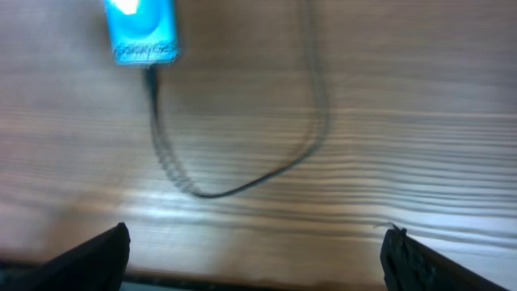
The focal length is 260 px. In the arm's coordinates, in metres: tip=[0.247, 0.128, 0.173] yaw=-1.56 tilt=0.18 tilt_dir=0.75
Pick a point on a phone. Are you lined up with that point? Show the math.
Phone: pixel (142, 27)
Where the gripper would land: (278, 127)
Gap right in the picture ≈ -0.135 m
Gap up in the picture ≈ 0.096 m
Picture right, in the arm's axes = (cos(yaw), sin(yaw)) = (cos(-1.56), sin(-1.56)) = (0.011, -1.000)
Picture up, in the arm's axes = (-sin(yaw), cos(yaw)) = (1.000, 0.011)
Move = gap right × picture right + gap up × picture up = -0.135 × (0.011, -1.000) + 0.096 × (1.000, 0.011) = (0.095, 0.136) m
Goal = tip + move = (0.247, 0.128) + (0.095, 0.136) = (0.342, 0.264) m
Length of the move = √(0.095² + 0.136²) = 0.166 m
Lined up (within 0.02 m)? 0.166 ≥ 0.02, so no
